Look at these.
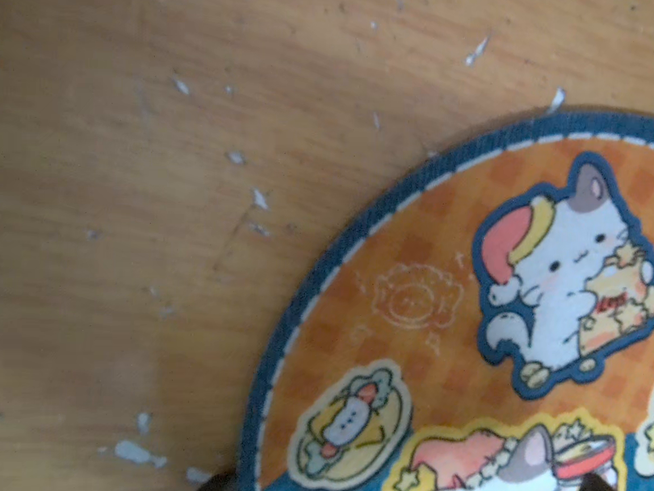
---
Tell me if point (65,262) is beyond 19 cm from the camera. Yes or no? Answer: no
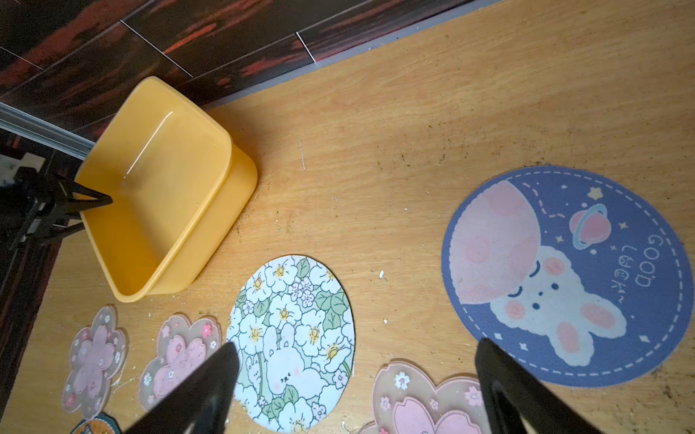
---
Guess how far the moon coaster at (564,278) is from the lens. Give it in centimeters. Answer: 21.0
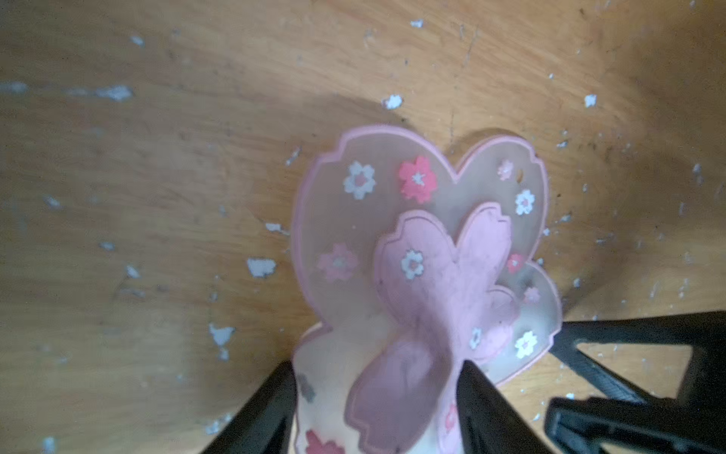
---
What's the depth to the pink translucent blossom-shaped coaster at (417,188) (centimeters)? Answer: 9.5
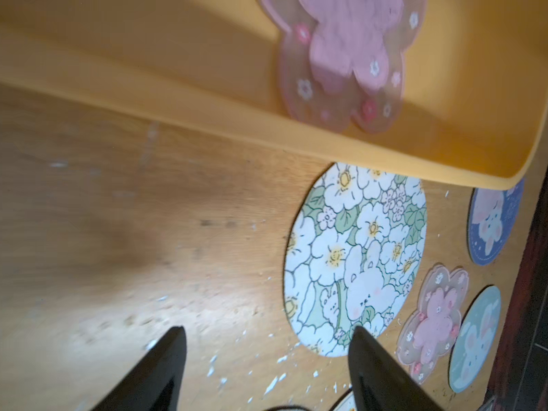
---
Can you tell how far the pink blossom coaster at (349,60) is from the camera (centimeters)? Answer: 15.4
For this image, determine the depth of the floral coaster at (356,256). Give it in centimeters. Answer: 20.5
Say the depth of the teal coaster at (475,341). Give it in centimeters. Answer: 41.3
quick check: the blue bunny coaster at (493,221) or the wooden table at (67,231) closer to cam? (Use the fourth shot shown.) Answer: wooden table
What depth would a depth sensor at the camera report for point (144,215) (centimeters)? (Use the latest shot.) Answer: 10.8
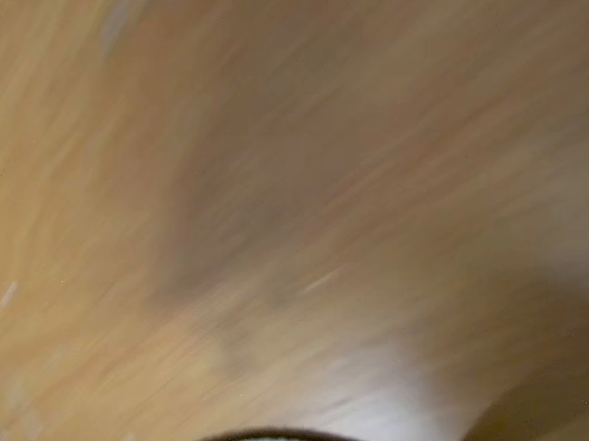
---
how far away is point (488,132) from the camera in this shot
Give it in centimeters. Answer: 8.1
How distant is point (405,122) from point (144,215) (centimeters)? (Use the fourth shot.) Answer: 20.3
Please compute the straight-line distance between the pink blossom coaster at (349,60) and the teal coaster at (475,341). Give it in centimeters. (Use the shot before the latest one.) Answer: 49.1
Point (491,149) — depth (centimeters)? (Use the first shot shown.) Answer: 8.3
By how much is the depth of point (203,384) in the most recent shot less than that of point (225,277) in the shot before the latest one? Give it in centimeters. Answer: 2.3
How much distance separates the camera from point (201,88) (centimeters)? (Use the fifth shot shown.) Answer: 9.8
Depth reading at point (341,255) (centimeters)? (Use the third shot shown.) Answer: 9.2
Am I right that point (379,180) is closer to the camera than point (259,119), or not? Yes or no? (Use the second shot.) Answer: yes
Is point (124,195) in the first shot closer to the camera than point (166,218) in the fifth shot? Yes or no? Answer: yes
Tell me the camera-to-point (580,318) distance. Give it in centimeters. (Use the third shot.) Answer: 15.3
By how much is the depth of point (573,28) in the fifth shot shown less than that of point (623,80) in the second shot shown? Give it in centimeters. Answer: 16.0
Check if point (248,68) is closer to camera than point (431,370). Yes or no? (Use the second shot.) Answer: no
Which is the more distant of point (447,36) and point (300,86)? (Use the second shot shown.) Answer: point (300,86)
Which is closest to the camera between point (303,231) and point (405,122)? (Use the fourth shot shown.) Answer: point (303,231)
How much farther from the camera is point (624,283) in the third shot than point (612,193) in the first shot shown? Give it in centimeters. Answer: 7.5
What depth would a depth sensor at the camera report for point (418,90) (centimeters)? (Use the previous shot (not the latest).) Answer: 19.8
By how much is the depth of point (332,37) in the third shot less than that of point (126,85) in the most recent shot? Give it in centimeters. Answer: 2.7
